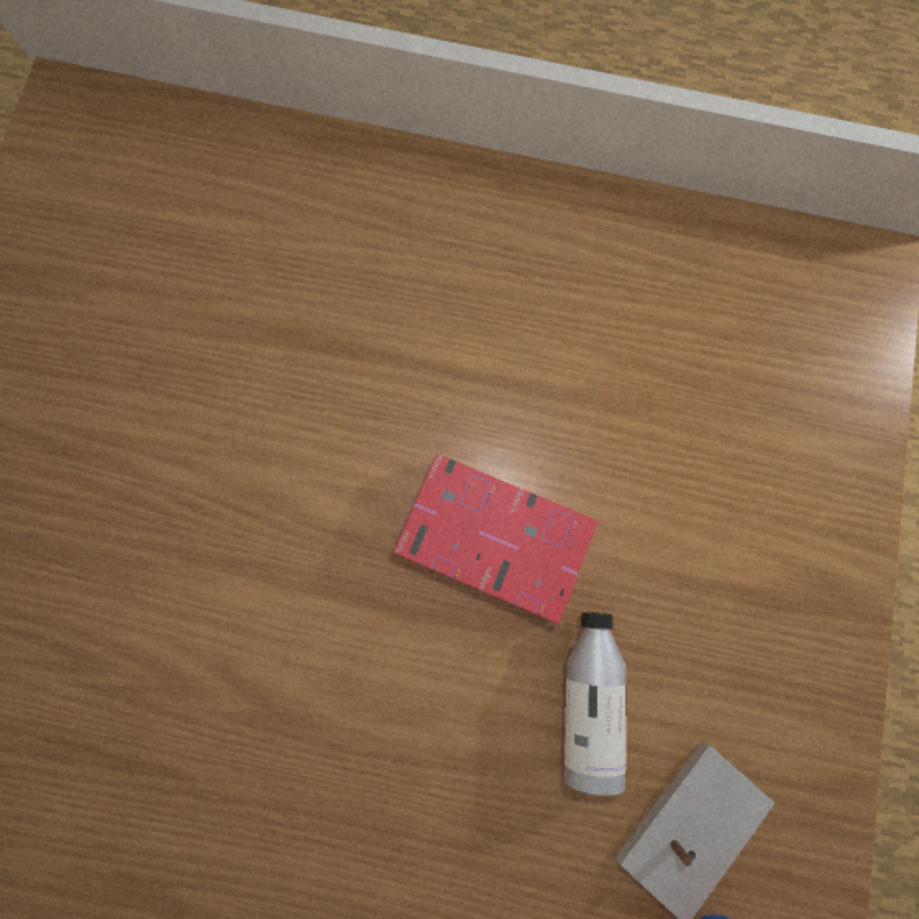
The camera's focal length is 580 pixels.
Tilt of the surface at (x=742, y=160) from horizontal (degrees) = 90
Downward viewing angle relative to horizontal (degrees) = 80
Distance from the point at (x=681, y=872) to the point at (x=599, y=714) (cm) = 17.3
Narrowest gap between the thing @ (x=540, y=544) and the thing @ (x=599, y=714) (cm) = 1.9
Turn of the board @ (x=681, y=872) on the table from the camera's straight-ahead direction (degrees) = 37
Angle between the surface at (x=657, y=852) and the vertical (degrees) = 90
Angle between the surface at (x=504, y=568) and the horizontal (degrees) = 0
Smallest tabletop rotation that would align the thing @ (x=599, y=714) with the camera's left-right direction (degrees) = 87
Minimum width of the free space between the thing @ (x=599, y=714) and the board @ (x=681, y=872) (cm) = 4.7
